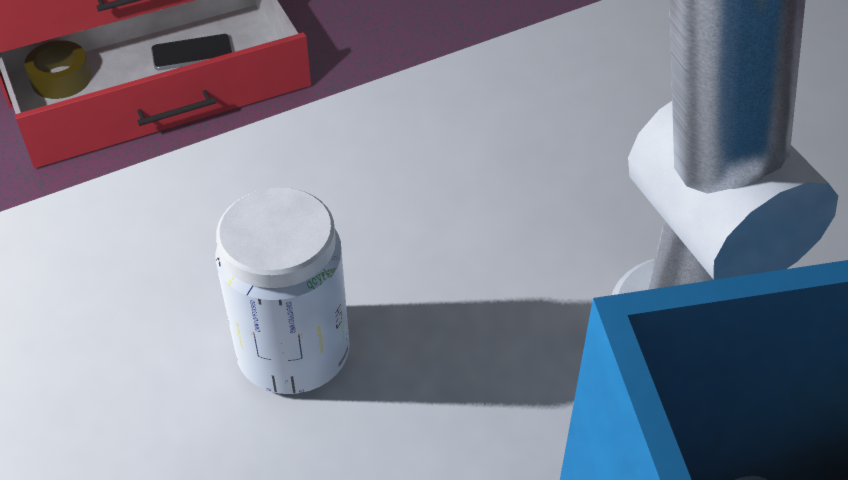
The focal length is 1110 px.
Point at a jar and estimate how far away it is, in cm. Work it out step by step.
Location: (283, 289)
Edges: (223, 296), (344, 285)
Size in pixels = √((344 − 223)² + (296 − 285)²) = 121 px
Real size ≈ 7.0 cm
Distance = focal length × real size ÷ size in pixels = 1110 × 7.0 ÷ 121 = 64.2 cm
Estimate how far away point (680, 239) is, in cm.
61.3
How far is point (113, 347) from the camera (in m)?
0.713
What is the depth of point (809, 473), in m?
0.592
